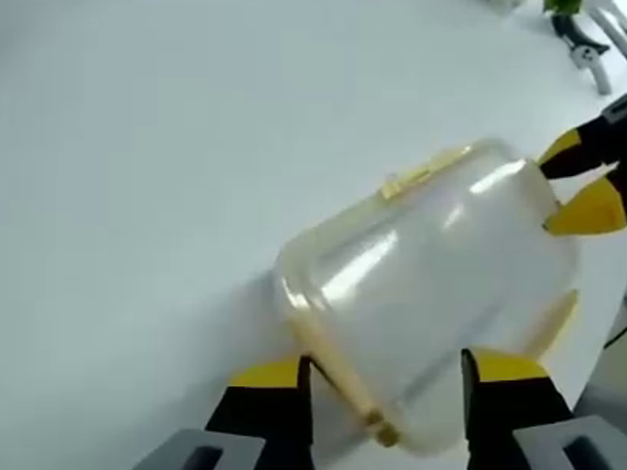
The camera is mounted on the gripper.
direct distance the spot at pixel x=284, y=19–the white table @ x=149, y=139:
17.5 cm
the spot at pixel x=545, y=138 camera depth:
31.6 cm
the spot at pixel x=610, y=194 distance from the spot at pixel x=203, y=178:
23.1 cm
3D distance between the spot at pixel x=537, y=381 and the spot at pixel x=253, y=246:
15.9 cm
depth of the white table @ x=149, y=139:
19.5 cm
